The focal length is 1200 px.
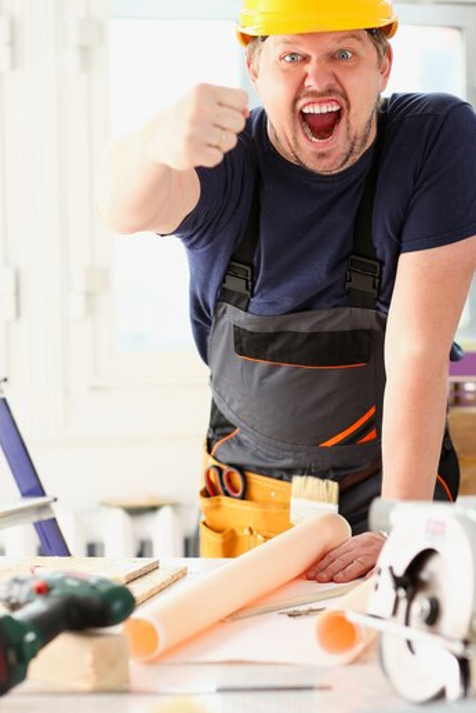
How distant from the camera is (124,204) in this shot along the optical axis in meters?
1.67

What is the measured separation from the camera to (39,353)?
131 inches

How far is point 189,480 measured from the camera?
342 cm

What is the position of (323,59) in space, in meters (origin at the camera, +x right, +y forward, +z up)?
(0.13, 1.82, 0.45)

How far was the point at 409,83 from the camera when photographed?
3614 mm

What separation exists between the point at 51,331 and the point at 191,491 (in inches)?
23.7

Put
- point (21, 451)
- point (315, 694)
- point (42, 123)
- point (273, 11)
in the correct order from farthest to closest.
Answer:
point (42, 123) → point (21, 451) → point (273, 11) → point (315, 694)

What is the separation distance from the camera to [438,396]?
1.84 metres

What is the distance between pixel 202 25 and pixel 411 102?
63.0 inches

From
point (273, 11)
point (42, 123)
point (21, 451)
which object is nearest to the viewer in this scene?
point (273, 11)

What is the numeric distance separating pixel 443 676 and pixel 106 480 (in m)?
2.43

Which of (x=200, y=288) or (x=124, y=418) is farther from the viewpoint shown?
(x=124, y=418)

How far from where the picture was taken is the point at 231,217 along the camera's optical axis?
6.39 feet

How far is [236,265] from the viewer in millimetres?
1999

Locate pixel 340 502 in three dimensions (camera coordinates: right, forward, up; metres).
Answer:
(0.18, 2.08, -0.25)

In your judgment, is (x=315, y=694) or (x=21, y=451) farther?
(x=21, y=451)

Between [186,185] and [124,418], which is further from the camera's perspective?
[124,418]

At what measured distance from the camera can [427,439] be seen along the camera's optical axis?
180 cm

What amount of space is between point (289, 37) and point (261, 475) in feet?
2.43

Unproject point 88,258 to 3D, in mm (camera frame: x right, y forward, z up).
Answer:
(-418, 3363, 275)

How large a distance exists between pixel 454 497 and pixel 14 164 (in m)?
1.75

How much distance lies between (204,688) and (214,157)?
0.63 m

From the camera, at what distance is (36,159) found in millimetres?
3318
